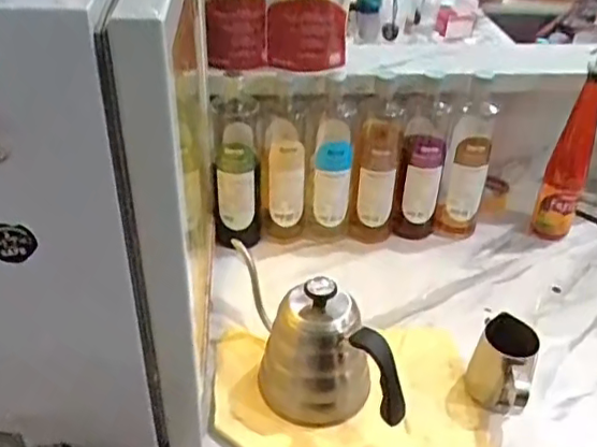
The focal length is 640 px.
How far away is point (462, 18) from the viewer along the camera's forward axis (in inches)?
64.72

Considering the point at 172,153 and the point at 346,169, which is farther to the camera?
the point at 346,169

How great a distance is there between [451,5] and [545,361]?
1.11 metres

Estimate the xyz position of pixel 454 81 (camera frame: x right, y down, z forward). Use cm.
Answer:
(22.0, -20.0, 89.7)

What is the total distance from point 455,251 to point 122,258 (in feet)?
1.90

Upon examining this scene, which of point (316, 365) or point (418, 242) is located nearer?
point (316, 365)

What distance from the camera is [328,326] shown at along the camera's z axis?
26.42 inches

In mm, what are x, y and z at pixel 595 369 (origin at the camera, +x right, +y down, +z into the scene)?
(368, 181, 790)

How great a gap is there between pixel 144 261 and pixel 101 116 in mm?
129

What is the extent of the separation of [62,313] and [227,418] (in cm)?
23.7

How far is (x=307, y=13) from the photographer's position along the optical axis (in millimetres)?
847

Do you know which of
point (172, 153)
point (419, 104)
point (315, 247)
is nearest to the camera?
point (172, 153)

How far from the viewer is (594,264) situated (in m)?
0.96

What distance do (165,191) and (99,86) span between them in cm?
9.2

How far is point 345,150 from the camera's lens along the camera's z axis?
877 millimetres

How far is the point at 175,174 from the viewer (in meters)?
0.47

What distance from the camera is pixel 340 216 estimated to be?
93.1cm

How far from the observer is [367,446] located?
0.69m

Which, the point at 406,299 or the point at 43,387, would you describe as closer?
the point at 43,387

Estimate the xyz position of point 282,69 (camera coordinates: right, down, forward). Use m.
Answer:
(-0.021, -0.209, 0.866)

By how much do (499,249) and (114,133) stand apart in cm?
67.9

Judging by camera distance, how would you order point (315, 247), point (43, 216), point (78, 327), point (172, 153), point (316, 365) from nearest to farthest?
point (172, 153), point (43, 216), point (78, 327), point (316, 365), point (315, 247)

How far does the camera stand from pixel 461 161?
89.4 cm
